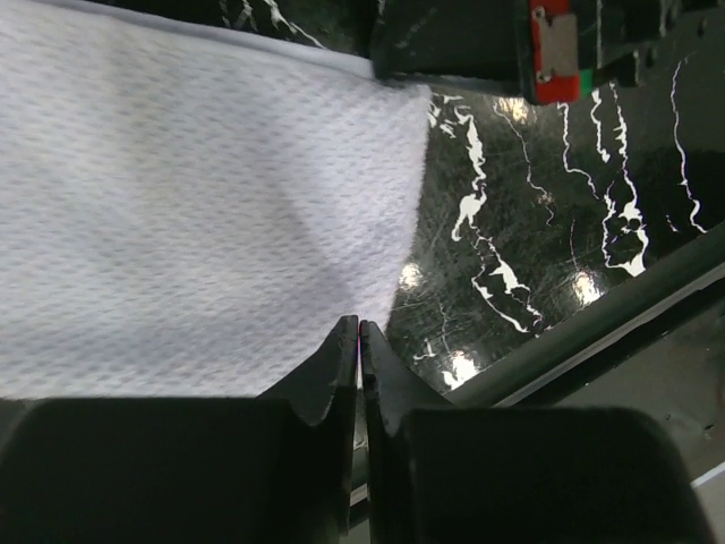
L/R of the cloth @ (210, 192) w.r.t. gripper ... left
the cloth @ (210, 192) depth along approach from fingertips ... 38 millimeters
